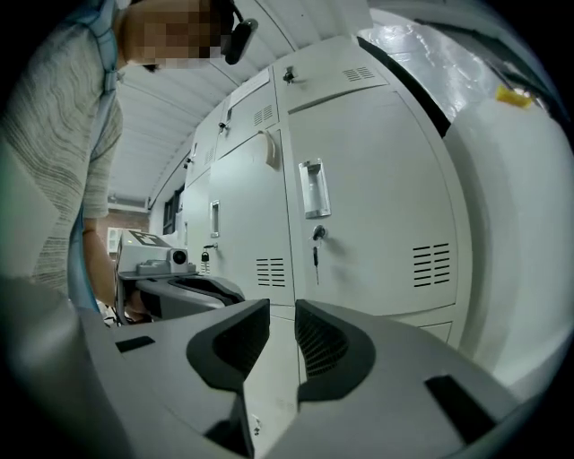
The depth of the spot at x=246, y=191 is 12 inches.
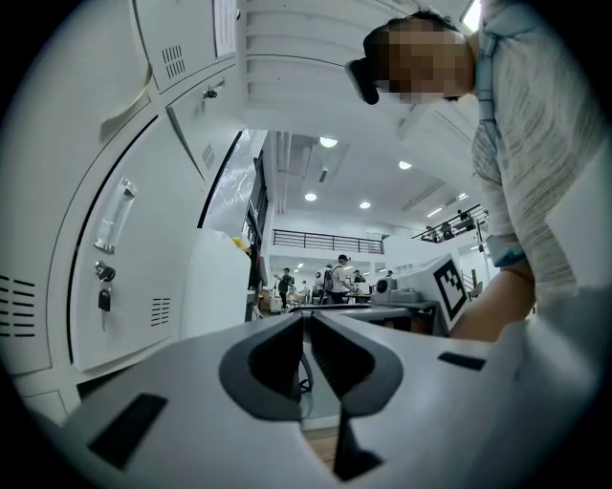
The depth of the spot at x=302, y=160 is 171 inches.
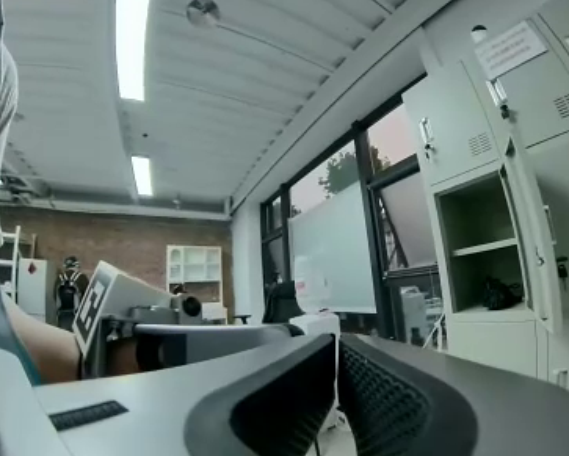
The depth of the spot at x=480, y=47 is 20 inches.
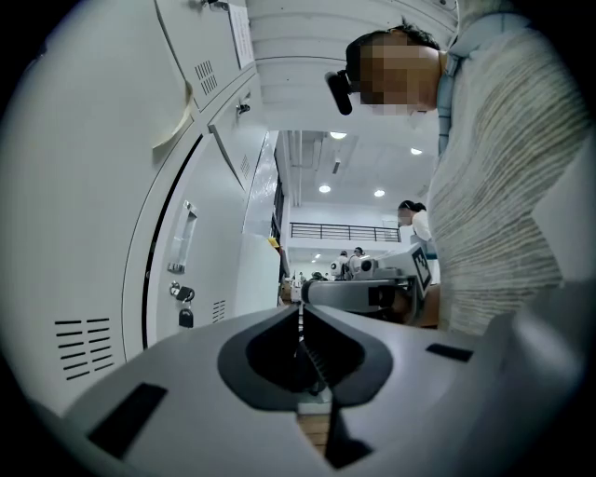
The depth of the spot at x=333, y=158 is 173 inches.
